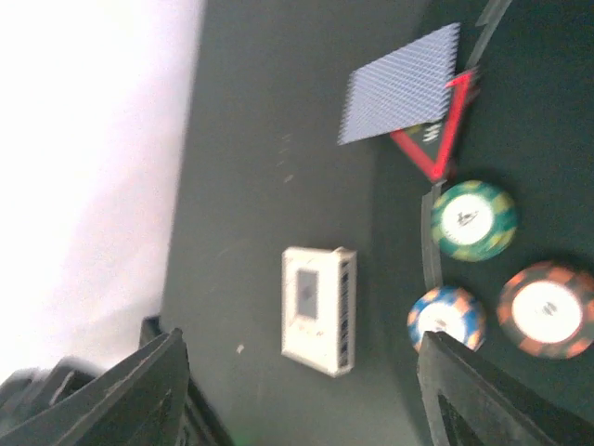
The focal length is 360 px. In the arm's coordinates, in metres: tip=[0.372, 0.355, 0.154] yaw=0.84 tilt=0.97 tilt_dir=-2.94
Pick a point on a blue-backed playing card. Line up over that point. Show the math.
Blue-backed playing card: at (399, 84)
Spot straight below the gripper: (504, 300)
Offset right in the image ≈ -0.062 m
Offset up in the image ≈ 0.134 m
Image right, in the arm's axes = (cos(yaw), sin(yaw)) = (cos(0.84), sin(0.84)) = (0.667, 0.745)
Image up, in the arm's axes = (-sin(yaw), cos(yaw)) = (-0.745, 0.667)
Move = offset right × image right + offset up × image up = -0.062 × (0.667, 0.745) + 0.134 × (-0.745, 0.667) = (-0.141, 0.043) m
New position = tip + move = (0.372, 0.355) + (-0.141, 0.043) = (0.231, 0.398) m
Distance to move = √((-0.141)² + 0.043²) = 0.147 m
Already lined up (within 0.02 m)? 0.147 ≥ 0.02, so no
